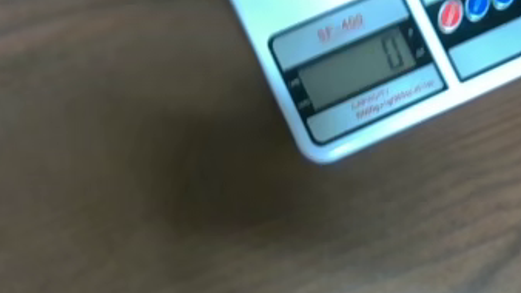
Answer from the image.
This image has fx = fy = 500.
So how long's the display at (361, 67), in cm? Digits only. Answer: 5.2
